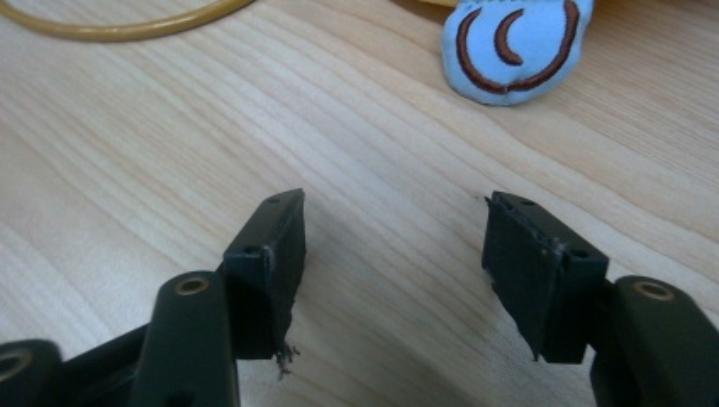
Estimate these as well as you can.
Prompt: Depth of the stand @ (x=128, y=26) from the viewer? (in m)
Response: Maybe 0.143 m.

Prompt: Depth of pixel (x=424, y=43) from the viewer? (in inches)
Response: About 5.7 in from the camera.

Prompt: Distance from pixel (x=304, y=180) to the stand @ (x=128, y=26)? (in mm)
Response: The distance is about 99 mm.

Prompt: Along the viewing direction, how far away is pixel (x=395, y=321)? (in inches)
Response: Looks like 4.0 in.

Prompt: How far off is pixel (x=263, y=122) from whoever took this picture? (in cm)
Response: About 12.9 cm from the camera.

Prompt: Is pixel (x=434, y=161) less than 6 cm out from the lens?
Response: No

